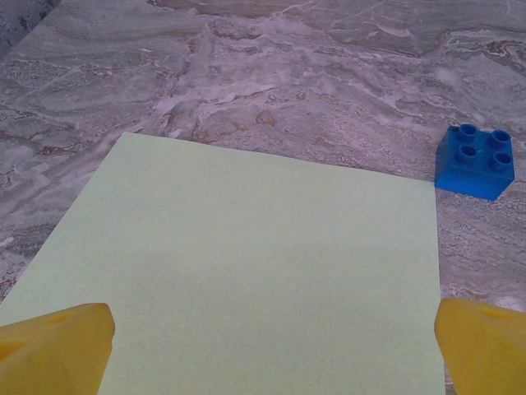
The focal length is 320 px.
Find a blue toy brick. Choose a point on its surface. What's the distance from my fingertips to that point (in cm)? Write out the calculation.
Where the fingertips would meet: pixel (271, 319), depth ~ 9.3 cm
Blue toy brick: pixel (477, 160), depth ~ 16.6 cm
Ahead = object depth - fingertip depth = 16.6 - 9.3 = 7.3 cm
Right of the fingertips ~ 10.8 cm
Down from the fingertips ~ -5.4 cm
Straight-line distance = sqrt(ahead**2 + right**2 + down**2) = sqrt(7.3**2 + 10.8**2 + (-5.4)**2) = 14.1 cm
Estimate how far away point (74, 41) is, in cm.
29.0
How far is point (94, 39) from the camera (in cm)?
28.9
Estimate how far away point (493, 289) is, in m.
0.146
